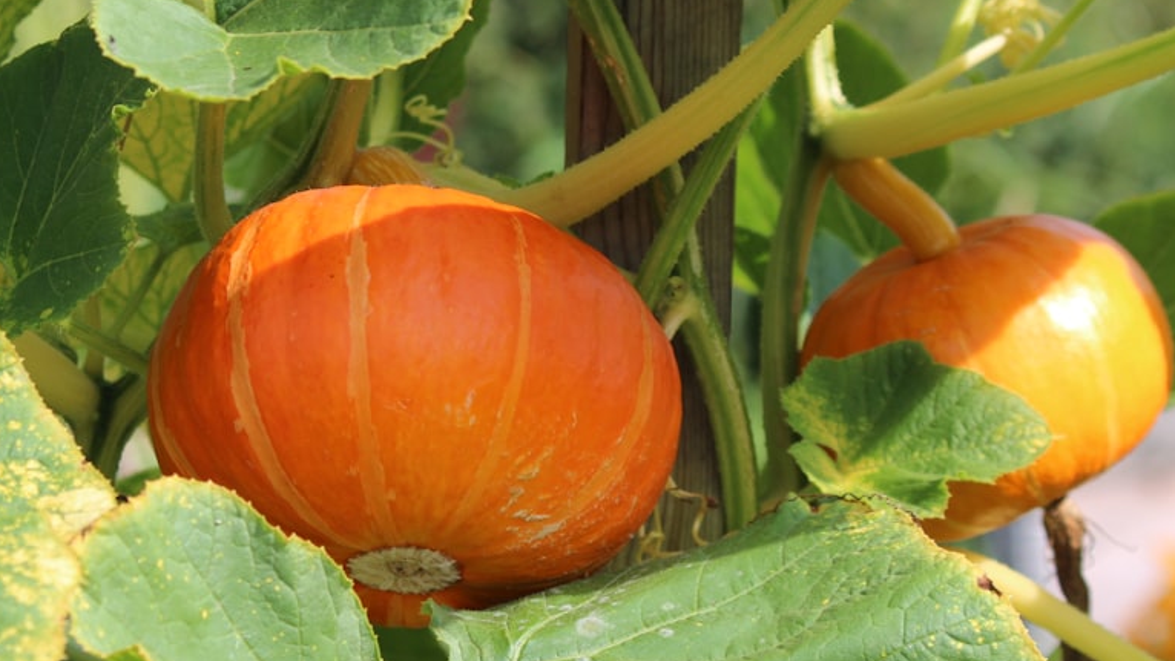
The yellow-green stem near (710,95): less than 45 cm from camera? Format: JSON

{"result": false}

